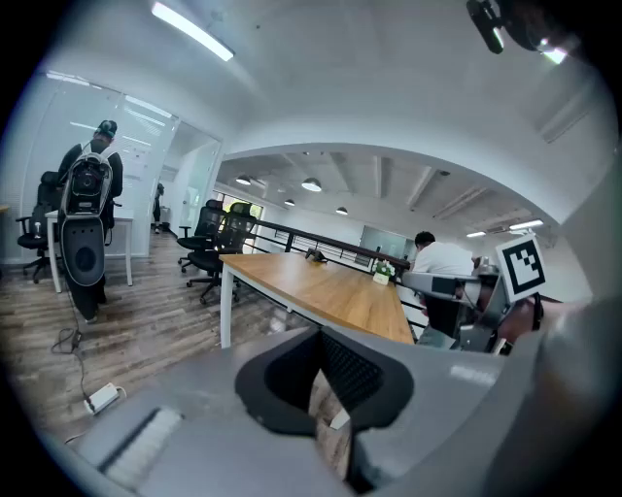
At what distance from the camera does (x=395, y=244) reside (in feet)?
22.029

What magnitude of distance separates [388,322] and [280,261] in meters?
0.774

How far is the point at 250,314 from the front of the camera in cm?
147.7

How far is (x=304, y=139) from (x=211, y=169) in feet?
6.822

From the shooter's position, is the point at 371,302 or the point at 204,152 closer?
the point at 371,302

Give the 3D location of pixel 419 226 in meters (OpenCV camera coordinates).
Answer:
(4.898, -1.145, 5.851)

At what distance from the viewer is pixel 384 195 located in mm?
6162

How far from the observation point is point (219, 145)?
2350mm

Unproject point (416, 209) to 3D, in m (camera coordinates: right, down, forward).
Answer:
(4.730, -1.940, 5.766)

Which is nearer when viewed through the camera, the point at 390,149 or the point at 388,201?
the point at 390,149

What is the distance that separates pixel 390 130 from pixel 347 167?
387.7cm

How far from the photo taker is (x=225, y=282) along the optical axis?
78.2cm

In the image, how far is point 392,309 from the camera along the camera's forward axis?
66.3cm

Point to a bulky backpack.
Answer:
[86, 219]

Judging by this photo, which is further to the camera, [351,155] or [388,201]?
[388,201]

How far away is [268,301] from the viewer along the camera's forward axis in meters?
1.857

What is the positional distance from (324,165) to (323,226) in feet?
10.013

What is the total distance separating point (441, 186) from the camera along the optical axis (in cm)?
347.1
